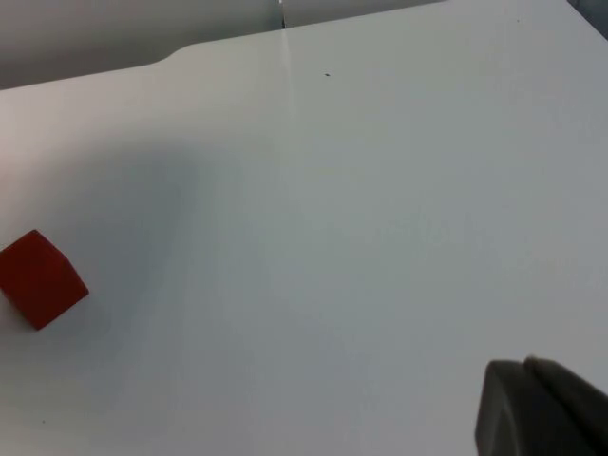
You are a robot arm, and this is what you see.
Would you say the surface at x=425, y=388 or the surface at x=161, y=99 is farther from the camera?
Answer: The surface at x=161, y=99
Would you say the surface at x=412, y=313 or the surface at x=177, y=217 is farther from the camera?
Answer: The surface at x=177, y=217
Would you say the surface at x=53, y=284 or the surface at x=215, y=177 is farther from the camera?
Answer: The surface at x=215, y=177
